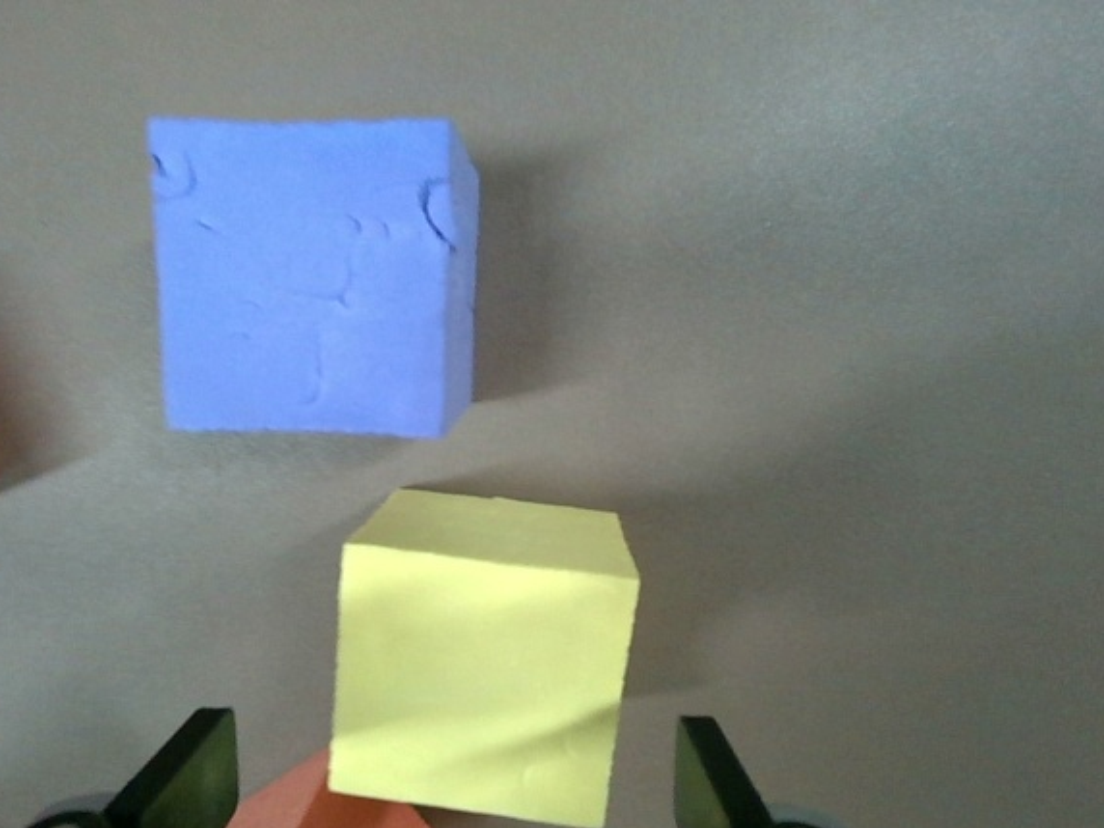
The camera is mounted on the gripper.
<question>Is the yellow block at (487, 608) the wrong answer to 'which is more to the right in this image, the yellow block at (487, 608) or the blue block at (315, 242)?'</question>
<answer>no</answer>
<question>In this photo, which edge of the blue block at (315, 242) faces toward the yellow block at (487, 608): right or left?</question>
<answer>right</answer>
